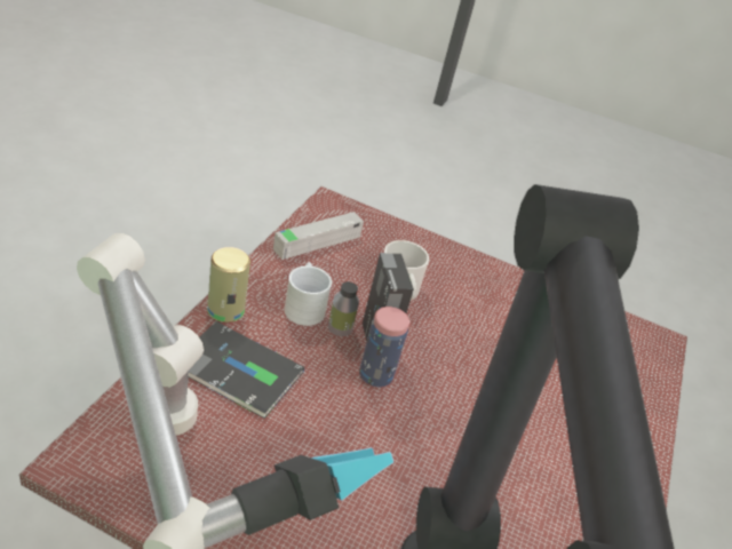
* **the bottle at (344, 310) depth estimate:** 1.28 m
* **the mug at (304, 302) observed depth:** 1.29 m
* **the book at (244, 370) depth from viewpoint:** 1.19 m
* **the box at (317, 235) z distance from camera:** 1.47 m
